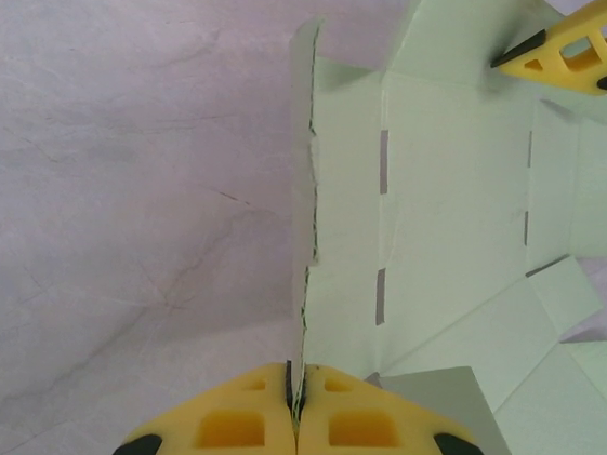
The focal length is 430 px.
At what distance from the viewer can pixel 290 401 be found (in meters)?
0.073

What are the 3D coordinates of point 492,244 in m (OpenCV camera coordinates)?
(0.085, 0.008, 0.193)

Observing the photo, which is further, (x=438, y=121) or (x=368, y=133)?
(x=438, y=121)

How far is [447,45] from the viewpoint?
14.4 cm

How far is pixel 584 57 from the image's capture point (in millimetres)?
148

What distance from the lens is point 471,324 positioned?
0.187 metres

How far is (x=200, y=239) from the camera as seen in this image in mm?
216

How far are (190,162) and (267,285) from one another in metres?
0.084

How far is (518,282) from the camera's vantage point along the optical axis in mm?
216

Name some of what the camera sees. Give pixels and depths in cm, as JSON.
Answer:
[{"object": "paper box", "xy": [451, 185], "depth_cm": 16.4}]

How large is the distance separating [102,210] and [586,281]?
0.920ft

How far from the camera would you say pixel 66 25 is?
0.874 ft

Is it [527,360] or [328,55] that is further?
[328,55]

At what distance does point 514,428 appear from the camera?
0.197 m

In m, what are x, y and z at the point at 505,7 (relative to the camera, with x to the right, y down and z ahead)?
(0.071, -0.077, 0.149)

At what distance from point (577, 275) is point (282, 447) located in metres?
0.253

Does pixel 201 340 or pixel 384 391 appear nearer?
pixel 384 391
